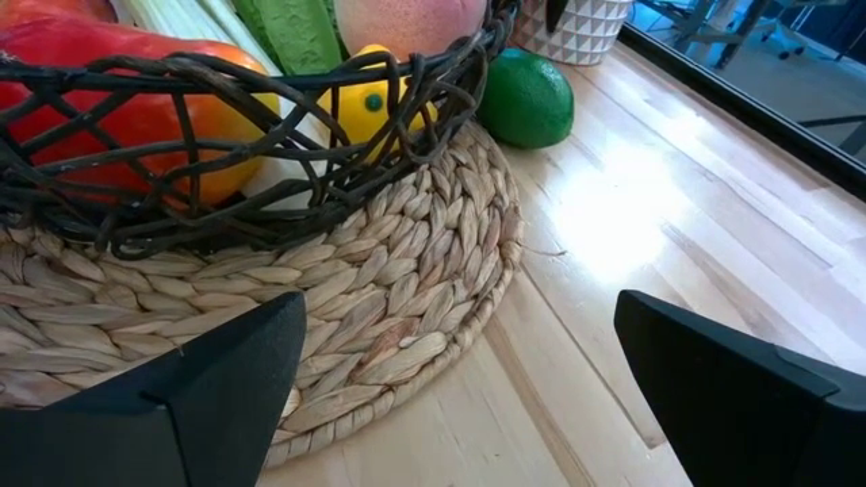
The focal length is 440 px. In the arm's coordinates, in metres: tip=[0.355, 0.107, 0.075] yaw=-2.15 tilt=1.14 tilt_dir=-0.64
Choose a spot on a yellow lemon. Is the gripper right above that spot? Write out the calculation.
Yellow lemon: at (361, 117)
Where the gripper would land: (428, 450)
Offset right in the picture ≈ -0.037 m
Offset up in the picture ≈ 0.077 m
Picture right, in the arm's axes = (cos(yaw), sin(yaw)) = (cos(-2.15), sin(-2.15)) = (-0.547, -0.837)
Picture up, in the arm's axes = (-sin(yaw), cos(yaw)) = (0.837, -0.547)
Move = offset right · picture right + offset up · picture up = -0.037 · (-0.547, -0.837) + 0.077 · (0.837, -0.547) = (0.085, -0.011) m
Goal = tip + move = (0.355, 0.107) + (0.085, -0.011) = (0.440, 0.096) m
Length of the move = √(0.085² + (-0.011)²) = 0.086 m
Lined up (within 0.02 m)? 0.086 ≥ 0.02, so no
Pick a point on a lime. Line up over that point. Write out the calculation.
Lime: at (528, 103)
Where the gripper would land: (428, 450)
Offset right in the picture ≈ 0.061 m
Offset up in the picture ≈ 0.218 m
Picture right, in the arm's axes = (cos(yaw), sin(yaw)) = (cos(-2.15), sin(-2.15)) = (-0.547, -0.837)
Picture up, in the arm's axes = (-sin(yaw), cos(yaw)) = (0.837, -0.547)
Move = offset right · picture right + offset up · picture up = 0.061 · (-0.547, -0.837) + 0.218 · (0.837, -0.547) = (0.149, -0.170) m
Goal = tip + move = (0.355, 0.107) + (0.149, -0.170) = (0.504, -0.063) m
Length of the move = √(0.149² + (-0.170)²) = 0.226 m
Lined up to begin with (within 0.02 m)? 0.226 ≥ 0.02, so no
